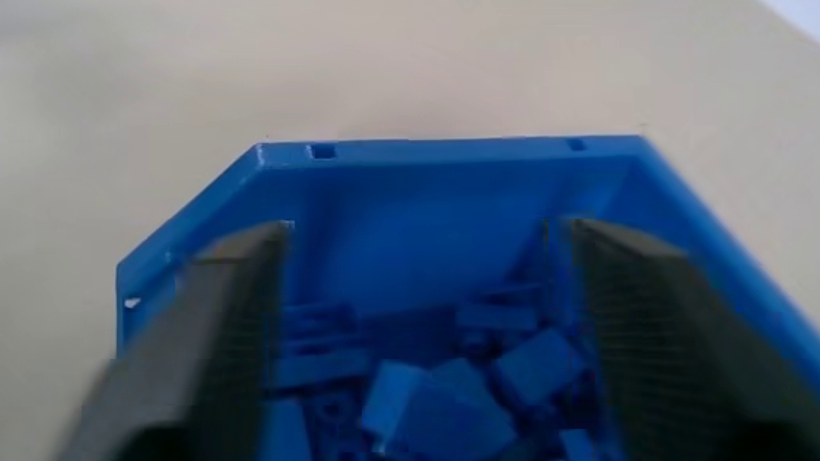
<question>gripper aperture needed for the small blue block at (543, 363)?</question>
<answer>It's about 2.2 cm across.</answer>
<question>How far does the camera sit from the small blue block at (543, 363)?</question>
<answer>20.8 cm or so.</answer>
